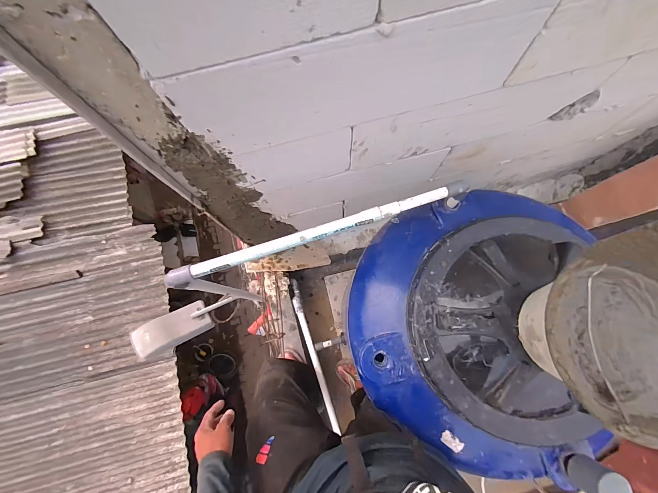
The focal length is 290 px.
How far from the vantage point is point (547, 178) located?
129.0 centimetres

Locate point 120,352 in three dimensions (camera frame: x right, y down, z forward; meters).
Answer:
(-1.440, 0.735, 2.004)

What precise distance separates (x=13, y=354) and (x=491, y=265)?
8.972 ft

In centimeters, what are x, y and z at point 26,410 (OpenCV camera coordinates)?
(-194.2, 105.5, 186.4)

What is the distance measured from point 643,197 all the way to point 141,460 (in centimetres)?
280.1

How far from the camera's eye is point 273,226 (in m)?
1.028

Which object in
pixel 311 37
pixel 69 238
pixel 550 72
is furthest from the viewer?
pixel 69 238

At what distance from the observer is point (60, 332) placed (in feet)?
6.078

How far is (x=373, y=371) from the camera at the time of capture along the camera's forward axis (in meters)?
0.616

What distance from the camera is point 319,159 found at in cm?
70.4

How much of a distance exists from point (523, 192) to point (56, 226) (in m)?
3.013

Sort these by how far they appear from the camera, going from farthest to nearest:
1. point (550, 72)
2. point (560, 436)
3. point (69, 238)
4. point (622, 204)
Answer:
point (69, 238)
point (622, 204)
point (550, 72)
point (560, 436)

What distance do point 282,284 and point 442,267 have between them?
848 mm

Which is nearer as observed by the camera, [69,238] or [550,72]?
[550,72]

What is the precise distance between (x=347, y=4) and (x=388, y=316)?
0.543 metres

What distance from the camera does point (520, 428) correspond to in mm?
536

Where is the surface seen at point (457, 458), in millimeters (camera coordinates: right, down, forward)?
(262, 431, 591)

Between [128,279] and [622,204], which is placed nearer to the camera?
[622,204]

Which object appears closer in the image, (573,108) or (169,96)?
(169,96)

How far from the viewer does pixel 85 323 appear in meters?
1.967

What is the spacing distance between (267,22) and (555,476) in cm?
89.9

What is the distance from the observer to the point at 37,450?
180.2cm

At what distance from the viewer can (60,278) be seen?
2.109m
